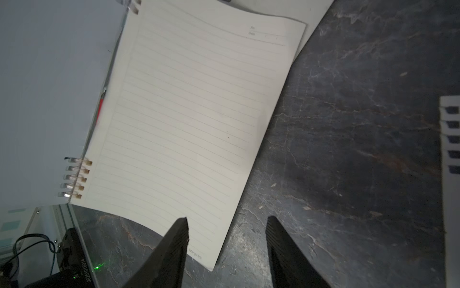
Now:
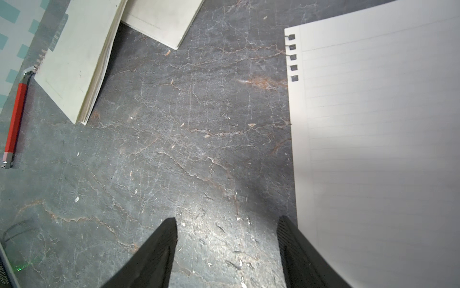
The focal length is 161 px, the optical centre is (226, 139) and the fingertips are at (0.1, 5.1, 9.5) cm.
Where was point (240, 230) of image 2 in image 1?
out of view
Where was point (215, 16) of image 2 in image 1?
[322, 61]
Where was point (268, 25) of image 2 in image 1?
[409, 85]
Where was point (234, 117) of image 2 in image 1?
[348, 196]
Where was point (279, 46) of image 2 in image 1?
[428, 118]
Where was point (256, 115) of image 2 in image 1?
[383, 203]
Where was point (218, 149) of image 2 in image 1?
[322, 229]
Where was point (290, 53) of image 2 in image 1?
[449, 132]
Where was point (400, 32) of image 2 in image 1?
out of view
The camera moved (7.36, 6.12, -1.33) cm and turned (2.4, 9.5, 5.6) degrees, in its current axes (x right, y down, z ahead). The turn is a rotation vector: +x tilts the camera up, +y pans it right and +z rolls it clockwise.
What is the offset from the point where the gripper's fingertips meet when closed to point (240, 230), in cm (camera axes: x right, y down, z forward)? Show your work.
Same point in image 1: out of view, so can't triangulate
Depth by eye ≈ 13.9 cm
Right of the camera ≈ 1.3 cm
Down from the camera ≈ 7.3 cm
Offset = (right, down, depth) − fingertips = (1.3, 7.3, 13.9) − (0.1, 5.1, 9.5) = (1.2, 2.2, 4.4) cm
Between the fingers? no
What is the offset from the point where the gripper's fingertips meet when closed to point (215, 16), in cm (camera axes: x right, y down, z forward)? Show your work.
Same point in image 1: (322, 61)
Lens distortion: small
Corrected for the turn = (322, 61) rotated by (-2.4, -9.5, -5.6) degrees = (281, 68)
Parallax in x = 281 − 215 = 66 px
Pixels from centre = 281 − 226 = 55 px
Depth = (focal length × move right − pixels from centre × move ahead) ÷ parallax = (161 × 7.36 − 55 × (-1.33)) ÷ 66 = (1184.96 − (-73.15)) ÷ 66 = 1258.11 ÷ 66 = 19.1 cm
Right of the camera ≈ -1.3 cm
Down from the camera ≈ -13.6 cm
Offset = (right, down, depth) − fingertips = (-1.3, -13.6, 19.1) − (0.1, 5.1, 9.5) = (-1.4, -18.7, 9.6) cm
Between the fingers? no
